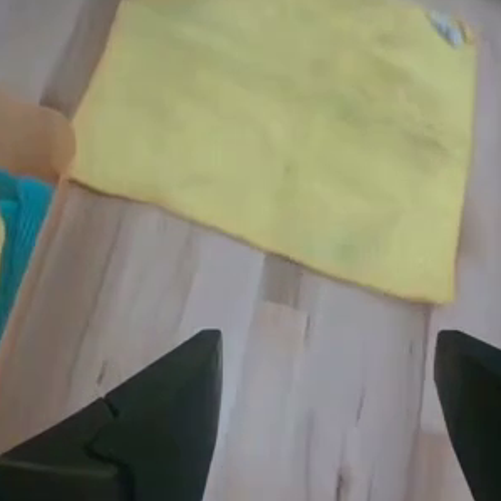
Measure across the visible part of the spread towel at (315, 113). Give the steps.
Actual span: about 30.2 cm
Edge pixels: (109, 37), (467, 169)
Span in pixels = sqrt((467 - 109)^2 + (169 - 37)^2) = 382 px
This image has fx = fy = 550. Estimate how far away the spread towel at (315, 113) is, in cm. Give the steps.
Distance from the camera = focal length * actual span / span in pixels = 550 * 30.2 / 382 = 43.5 cm
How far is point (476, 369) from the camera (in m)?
0.088
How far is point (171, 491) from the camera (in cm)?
7.3
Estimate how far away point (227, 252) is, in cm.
37.2
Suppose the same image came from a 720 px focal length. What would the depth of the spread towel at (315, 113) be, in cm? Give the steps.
Distance from the camera = focal length * actual span / span in pixels = 720 * 30.2 / 382 = 56.9 cm
